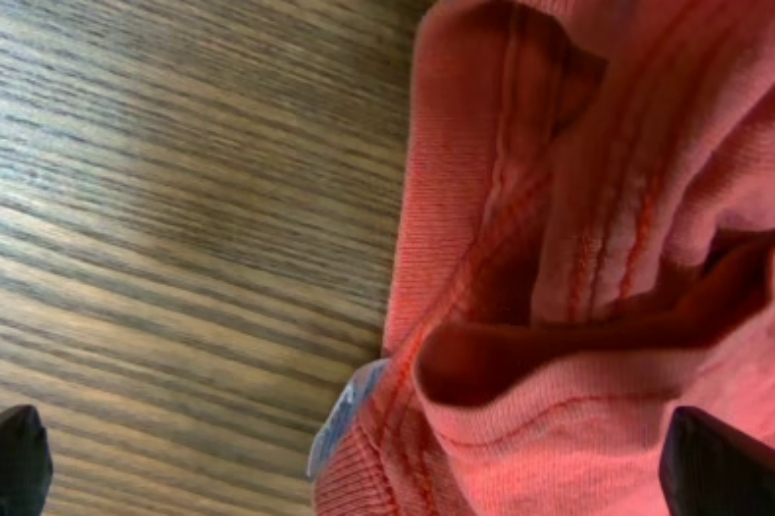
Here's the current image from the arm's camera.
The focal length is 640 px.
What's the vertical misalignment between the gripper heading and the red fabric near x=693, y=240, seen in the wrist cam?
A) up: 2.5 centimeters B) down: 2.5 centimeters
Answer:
A
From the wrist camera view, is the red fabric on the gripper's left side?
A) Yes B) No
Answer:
B
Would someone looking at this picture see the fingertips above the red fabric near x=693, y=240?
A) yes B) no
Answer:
B
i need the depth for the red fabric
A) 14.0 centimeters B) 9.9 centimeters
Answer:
B
